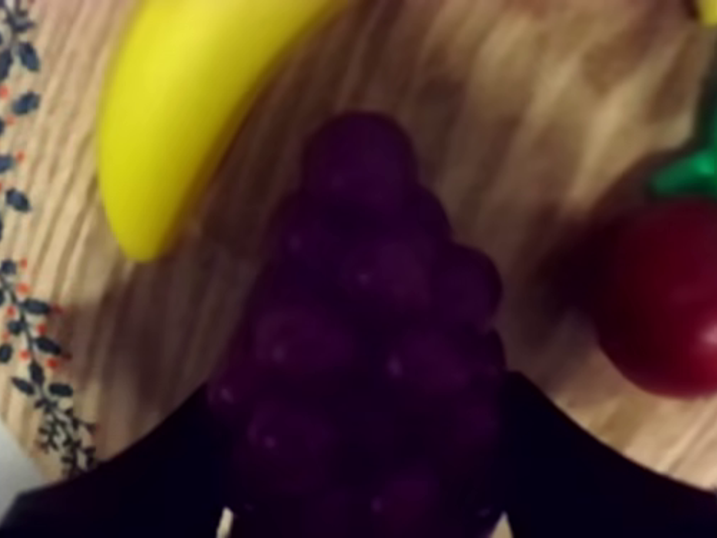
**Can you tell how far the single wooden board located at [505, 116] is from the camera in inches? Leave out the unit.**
4.5

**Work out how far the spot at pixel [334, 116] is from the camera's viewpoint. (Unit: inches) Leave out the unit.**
4.5

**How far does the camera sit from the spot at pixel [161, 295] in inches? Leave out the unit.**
5.0

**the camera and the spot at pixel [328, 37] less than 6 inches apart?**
yes

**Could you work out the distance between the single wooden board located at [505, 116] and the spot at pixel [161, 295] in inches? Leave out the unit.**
3.5

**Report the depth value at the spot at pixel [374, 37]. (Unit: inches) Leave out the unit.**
4.3

